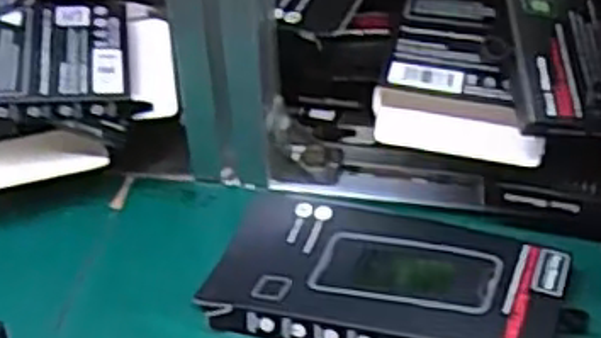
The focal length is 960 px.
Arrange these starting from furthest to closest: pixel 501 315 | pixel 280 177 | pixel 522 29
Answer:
pixel 280 177 > pixel 522 29 > pixel 501 315

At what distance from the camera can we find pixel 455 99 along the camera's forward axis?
43.1cm

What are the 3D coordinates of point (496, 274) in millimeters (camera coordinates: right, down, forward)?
(82, 44, 401)

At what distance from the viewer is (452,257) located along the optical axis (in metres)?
0.414

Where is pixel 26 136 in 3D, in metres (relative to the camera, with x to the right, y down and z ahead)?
(-0.132, -0.015, 0.463)

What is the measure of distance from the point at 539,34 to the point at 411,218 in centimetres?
10.0

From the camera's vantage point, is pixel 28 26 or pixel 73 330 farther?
pixel 28 26

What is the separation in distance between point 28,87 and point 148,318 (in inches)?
4.83

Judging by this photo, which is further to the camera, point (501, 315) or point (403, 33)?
point (403, 33)

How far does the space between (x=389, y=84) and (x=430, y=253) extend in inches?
3.11

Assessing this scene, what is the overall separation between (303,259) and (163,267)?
0.215ft

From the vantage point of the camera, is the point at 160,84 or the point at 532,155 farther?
the point at 160,84

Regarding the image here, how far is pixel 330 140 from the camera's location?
1.622ft

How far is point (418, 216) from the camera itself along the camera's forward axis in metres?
0.443

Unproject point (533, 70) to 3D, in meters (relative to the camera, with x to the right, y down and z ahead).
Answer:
(0.101, -0.043, 0.413)

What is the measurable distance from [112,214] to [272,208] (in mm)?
79

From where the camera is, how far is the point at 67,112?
1.468ft

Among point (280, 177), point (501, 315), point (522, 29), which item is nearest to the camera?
point (501, 315)

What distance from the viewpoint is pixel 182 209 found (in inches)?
18.41

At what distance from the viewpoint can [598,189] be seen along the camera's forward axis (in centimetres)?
42.5

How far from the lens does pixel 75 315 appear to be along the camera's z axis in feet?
1.370

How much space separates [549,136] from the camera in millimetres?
422

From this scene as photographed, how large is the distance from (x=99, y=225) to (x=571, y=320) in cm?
22.3
